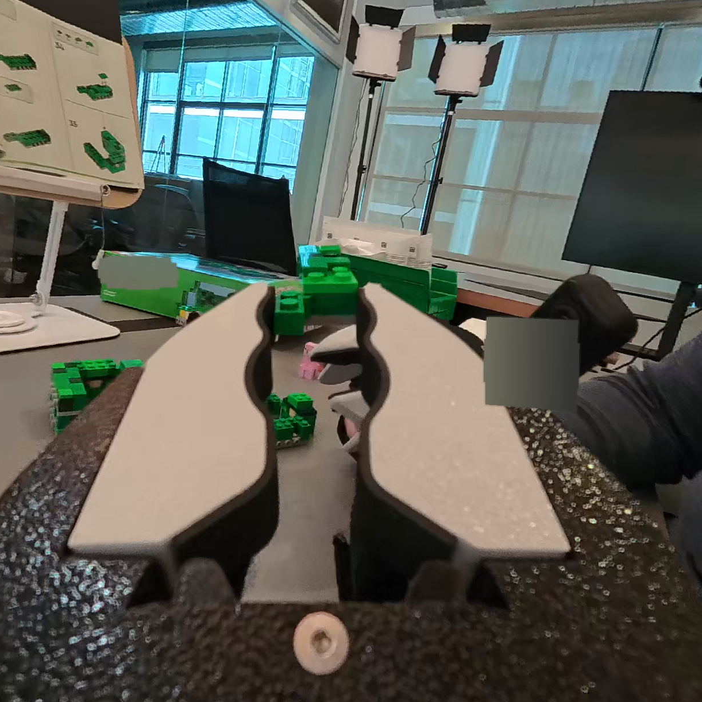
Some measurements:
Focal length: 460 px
How far back from the lens is point (89, 479)? Tell me briefly.
Answer: Maybe 0.07 m.
What is the depth value of point (513, 562)? Tell me briefly.
Answer: 0.07 m or so.
I want to know how far point (343, 11) is from the camera. Answer in a sentence.
Answer: That's 4.14 m.
What's the distance from my viewpoint to point (291, 559)? Tell me briefly.
Answer: Roughly 0.25 m.
How far away from the viewer does point (438, 220) sit? Answer in a sentence.
Answer: It's 4.59 m away.
